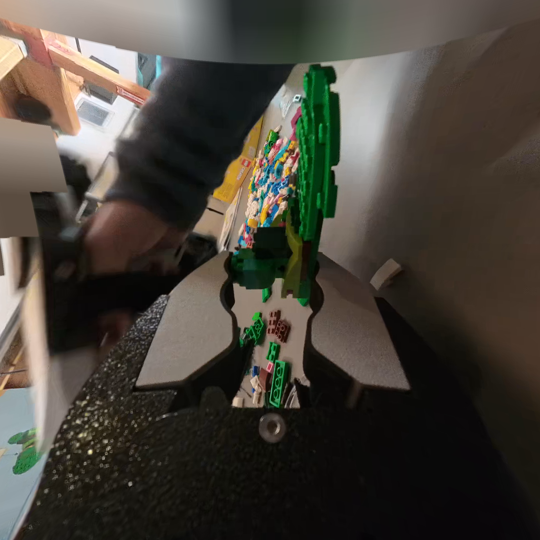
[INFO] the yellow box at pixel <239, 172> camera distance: 0.61 metres.
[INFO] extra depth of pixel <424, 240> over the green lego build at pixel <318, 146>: 0.03 metres.
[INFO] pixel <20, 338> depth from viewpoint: 2.95 metres.
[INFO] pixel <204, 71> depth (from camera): 0.14 metres.
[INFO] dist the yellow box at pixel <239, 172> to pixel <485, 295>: 0.61 metres.
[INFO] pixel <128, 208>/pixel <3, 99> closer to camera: Pixel <128, 208>.
